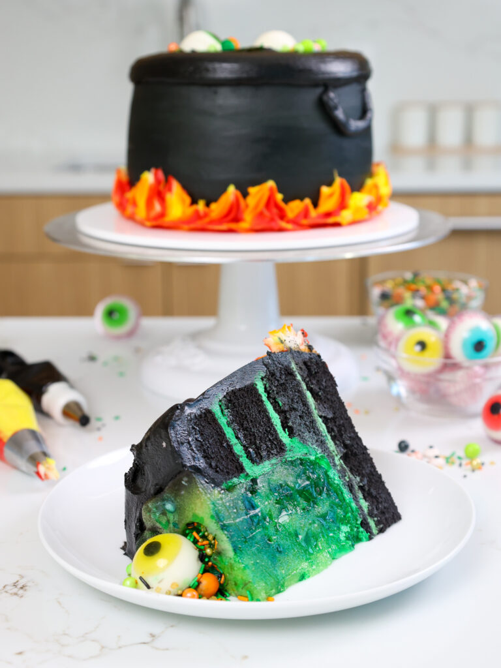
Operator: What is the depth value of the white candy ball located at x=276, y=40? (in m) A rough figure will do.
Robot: approximately 0.92m
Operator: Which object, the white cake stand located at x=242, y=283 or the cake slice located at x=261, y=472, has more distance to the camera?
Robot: the white cake stand
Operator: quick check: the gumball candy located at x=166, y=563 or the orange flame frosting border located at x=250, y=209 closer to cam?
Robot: the gumball candy
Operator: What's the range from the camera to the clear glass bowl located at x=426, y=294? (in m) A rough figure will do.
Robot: approximately 0.98m
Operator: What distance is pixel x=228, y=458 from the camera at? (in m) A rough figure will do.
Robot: approximately 0.66m
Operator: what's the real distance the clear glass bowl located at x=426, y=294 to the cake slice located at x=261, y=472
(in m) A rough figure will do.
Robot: approximately 0.35m
